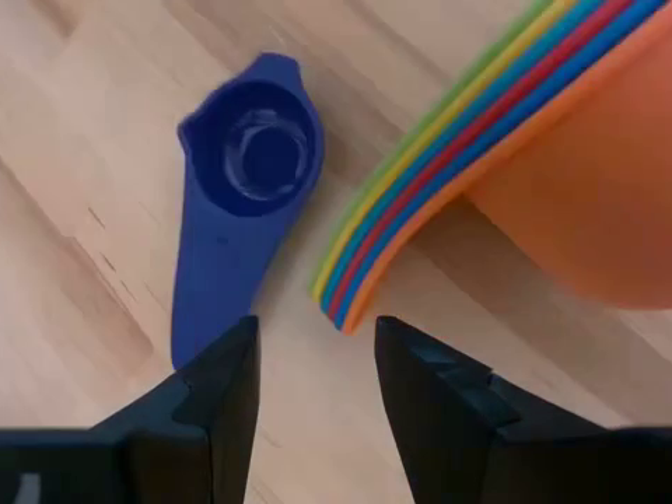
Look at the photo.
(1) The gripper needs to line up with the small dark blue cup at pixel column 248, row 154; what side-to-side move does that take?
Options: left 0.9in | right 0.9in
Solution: left 0.9in
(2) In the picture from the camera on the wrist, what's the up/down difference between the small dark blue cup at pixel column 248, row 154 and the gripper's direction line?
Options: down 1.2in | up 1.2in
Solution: up 1.2in
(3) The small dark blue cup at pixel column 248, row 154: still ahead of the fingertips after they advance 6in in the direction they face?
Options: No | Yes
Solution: No
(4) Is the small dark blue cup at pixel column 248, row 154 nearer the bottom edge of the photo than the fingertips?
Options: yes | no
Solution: no
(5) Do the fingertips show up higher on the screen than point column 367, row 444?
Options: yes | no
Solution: yes
